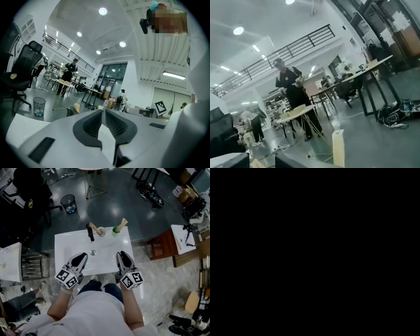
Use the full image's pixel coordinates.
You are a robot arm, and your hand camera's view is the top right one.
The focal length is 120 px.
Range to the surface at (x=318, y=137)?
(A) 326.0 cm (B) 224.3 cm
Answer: B
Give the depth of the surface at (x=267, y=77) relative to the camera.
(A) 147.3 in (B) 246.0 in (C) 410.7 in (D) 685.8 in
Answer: B
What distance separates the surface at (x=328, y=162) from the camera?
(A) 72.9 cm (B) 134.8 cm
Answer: B
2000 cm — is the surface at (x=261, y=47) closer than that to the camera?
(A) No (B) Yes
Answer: B
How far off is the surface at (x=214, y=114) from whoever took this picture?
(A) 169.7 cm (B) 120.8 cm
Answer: B
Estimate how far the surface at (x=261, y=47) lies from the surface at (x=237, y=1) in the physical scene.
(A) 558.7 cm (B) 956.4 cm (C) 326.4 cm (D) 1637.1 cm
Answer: C
